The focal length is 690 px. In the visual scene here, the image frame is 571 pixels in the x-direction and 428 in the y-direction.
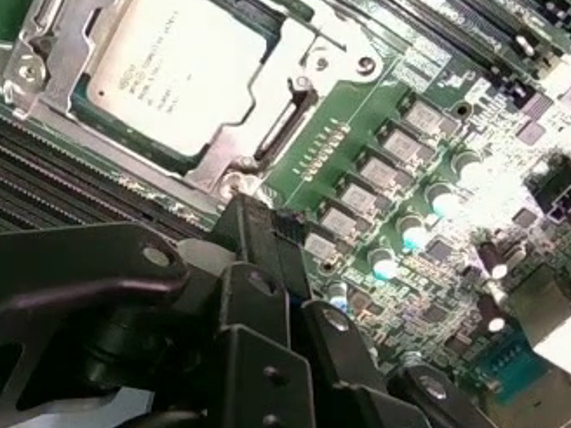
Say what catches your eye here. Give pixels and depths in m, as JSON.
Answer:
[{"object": "silver-grey cpu", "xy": [171, 60], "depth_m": 0.193}, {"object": "shiny silver cpu cover", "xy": [61, 9], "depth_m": 0.187}]

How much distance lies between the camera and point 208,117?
0.203 metres

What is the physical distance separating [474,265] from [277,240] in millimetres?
112

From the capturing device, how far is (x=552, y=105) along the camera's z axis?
0.634ft

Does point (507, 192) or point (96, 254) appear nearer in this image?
point (96, 254)

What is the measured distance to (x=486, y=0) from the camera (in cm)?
19.4

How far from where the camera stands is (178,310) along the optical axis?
0.352ft

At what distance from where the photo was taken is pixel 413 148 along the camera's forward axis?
210 millimetres

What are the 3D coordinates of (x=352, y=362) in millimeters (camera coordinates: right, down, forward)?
(11, 25, 114)

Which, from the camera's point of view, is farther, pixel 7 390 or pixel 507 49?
pixel 507 49

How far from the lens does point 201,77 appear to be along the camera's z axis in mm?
196

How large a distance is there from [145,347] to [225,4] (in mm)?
115

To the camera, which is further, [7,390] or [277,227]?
[277,227]

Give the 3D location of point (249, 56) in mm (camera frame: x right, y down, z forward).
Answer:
(-10, -43, 194)

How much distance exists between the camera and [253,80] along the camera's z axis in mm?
198

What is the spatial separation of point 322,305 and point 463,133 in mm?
106

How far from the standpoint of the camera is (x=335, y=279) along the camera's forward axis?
240 millimetres

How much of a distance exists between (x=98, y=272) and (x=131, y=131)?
0.119 m
